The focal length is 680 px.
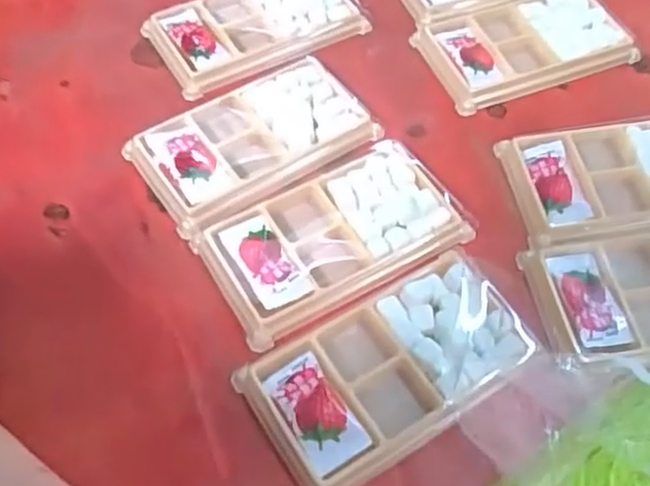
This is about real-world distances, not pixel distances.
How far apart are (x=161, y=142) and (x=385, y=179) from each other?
0.134m

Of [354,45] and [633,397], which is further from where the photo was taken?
[354,45]

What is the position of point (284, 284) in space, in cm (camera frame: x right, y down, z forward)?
(-2.0, 2.2, 35.2)

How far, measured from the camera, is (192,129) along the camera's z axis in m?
0.418

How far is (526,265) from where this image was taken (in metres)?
0.365

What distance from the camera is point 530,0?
475 millimetres

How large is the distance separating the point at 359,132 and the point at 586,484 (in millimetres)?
239

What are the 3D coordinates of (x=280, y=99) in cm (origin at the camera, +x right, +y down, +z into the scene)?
(-2.7, -8.8, 42.7)

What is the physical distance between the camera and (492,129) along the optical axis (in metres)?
0.424

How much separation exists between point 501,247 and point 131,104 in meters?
0.251

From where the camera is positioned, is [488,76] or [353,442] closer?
[353,442]

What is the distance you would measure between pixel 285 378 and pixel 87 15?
317 mm

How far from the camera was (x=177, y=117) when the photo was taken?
424 mm

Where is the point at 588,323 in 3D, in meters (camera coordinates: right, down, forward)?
(0.134, 0.041, 0.335)

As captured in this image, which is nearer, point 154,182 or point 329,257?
point 329,257

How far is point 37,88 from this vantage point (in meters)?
0.457

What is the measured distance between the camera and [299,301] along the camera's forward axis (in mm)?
347

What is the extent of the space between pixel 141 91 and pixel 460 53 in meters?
0.211

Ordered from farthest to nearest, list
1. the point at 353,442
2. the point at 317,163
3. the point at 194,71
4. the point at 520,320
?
the point at 194,71, the point at 317,163, the point at 520,320, the point at 353,442

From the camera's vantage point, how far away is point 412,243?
1.191 feet

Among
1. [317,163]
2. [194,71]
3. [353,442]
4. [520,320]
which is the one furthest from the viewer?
[194,71]

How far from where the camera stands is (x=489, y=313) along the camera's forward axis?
1.120ft

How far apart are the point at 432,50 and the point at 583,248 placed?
0.182 meters
